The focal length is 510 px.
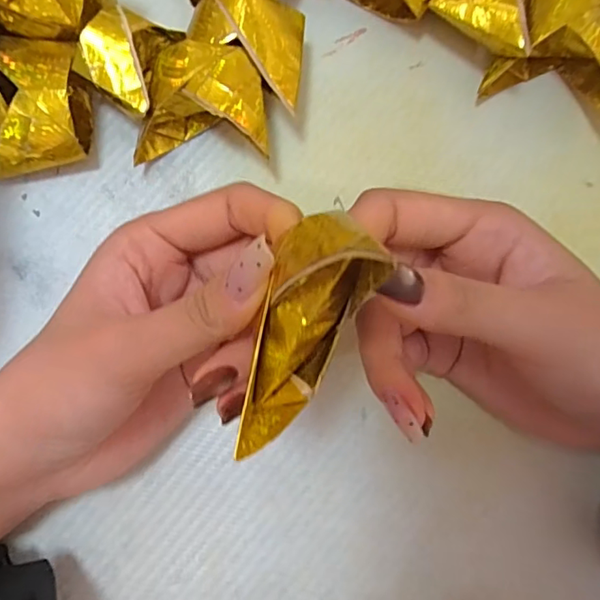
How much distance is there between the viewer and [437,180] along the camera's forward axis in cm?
23.5

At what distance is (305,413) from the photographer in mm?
221

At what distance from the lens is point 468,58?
24.3cm

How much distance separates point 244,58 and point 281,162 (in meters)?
0.045

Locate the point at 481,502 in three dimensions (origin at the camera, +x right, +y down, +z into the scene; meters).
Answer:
(0.077, 0.086, 0.219)

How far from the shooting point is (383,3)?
24.5 cm

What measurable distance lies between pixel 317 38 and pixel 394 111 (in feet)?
0.166

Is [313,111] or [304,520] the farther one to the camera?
[313,111]

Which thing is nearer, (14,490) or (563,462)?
(14,490)

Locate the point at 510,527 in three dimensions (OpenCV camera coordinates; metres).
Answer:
(0.088, 0.096, 0.217)

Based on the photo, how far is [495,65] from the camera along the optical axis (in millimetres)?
231

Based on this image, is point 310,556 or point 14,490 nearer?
point 14,490

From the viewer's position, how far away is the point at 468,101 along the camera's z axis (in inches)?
9.46

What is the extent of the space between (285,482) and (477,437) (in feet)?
0.278

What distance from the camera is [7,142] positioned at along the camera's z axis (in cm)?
20.8

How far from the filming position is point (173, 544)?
0.696 feet

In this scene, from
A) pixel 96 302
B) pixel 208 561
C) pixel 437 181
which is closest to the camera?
pixel 96 302

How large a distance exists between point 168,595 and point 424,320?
0.162 meters

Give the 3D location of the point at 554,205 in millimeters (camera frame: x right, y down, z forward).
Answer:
(115, -43, 237)

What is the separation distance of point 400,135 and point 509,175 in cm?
5.3

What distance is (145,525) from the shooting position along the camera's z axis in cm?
21.3

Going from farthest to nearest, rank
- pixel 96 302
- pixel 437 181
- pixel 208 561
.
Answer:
pixel 437 181, pixel 208 561, pixel 96 302

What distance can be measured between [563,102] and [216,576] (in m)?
0.261
